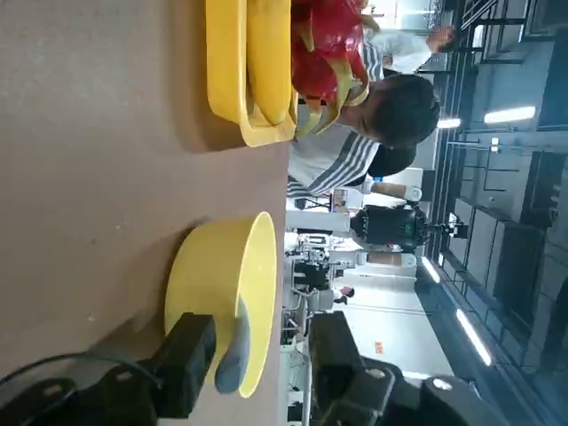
Query: Which is farther away in this picture, the pale spoon at pixel (232, 356) or the surface at (342, 278)?
Result: The surface at (342, 278).
Query: Which sits closer to the camera, the yellow bowl at pixel (217, 294) or the rectangular yellow fruit tray at pixel (226, 62), in this frame?
Result: The yellow bowl.
Query: ok so the surface at (385, 287) and the surface at (101, 265), which one is further away from the camera in this shot
Result: The surface at (385, 287).
Query: From where this photo was taken, how far away is the surface at (107, 169)? (Unit: cm)
Result: About 14 cm.
